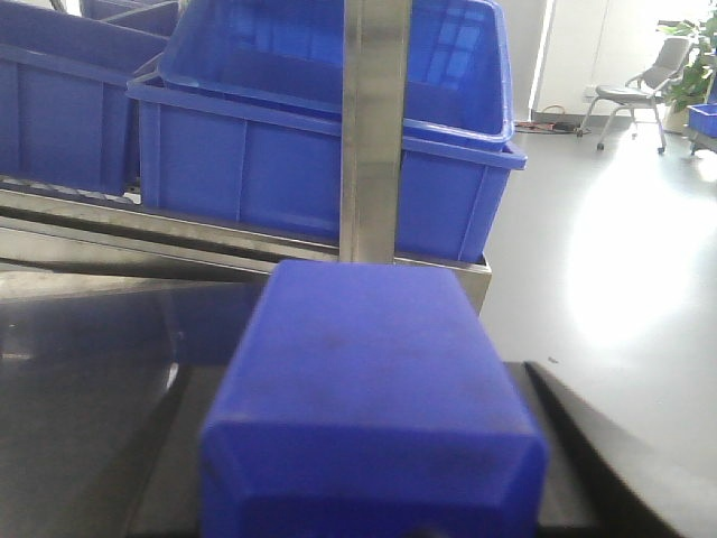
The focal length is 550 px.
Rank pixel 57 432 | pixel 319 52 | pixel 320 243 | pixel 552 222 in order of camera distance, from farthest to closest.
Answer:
pixel 552 222, pixel 319 52, pixel 320 243, pixel 57 432

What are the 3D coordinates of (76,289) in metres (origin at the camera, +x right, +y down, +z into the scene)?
(-0.308, 0.046, 0.611)

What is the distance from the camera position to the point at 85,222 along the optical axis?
67.2 cm

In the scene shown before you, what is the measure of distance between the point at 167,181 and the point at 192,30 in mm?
197

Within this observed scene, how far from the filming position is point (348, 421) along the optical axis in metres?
0.07

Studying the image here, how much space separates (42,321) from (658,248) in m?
2.54

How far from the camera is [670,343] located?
1822mm

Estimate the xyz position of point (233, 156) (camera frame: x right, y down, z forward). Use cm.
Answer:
(-14.9, -10.9, 66.3)

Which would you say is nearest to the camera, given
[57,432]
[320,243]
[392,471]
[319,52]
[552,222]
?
[392,471]

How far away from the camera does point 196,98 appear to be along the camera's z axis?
0.63 metres

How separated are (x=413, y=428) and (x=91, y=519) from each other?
0.04m

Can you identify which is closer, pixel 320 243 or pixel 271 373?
pixel 271 373

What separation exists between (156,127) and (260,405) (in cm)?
63.8

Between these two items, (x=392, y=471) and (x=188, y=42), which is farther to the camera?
(x=188, y=42)

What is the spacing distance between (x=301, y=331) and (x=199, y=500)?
29 millimetres

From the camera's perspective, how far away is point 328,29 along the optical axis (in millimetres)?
885

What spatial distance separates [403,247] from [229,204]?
225 millimetres

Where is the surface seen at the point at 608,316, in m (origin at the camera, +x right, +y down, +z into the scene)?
(0.885, 0.244, 1.969)

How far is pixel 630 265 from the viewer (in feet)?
7.66

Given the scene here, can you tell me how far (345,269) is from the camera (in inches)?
4.52

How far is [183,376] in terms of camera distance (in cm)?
10.4

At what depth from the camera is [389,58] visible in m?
0.54

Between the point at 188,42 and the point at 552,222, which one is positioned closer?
the point at 188,42
